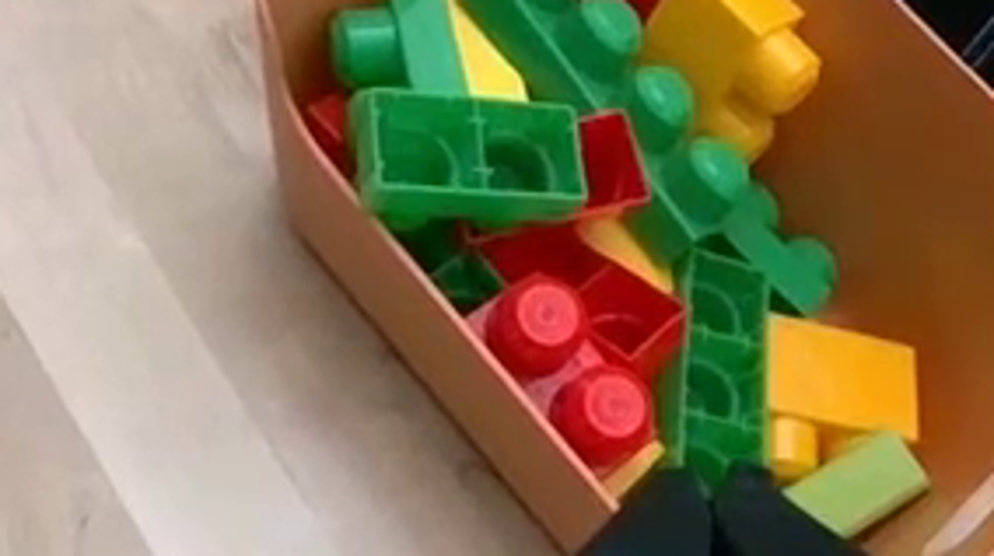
- If you read the image row by row starting at the top edge, which of the big yellow block at <841, 372> or the red block at <607, 131> comes up first?
A: the big yellow block
B: the red block
- B
- If this image were mirrored left-to-right, would the big yellow block at <841, 372> then be to the left or right of the red block at <607, 131>?
A: left
B: right
- A
- From the camera's viewpoint, should the big yellow block at <841, 372> be moved left or right to close the sideways gap to the red block at <607, 131>?
A: right
B: left
- B
- When a scanner sweeps this picture from top to bottom, does it reach the big yellow block at <841, 372> earlier than the red block at <607, 131>?
A: yes
B: no
- B
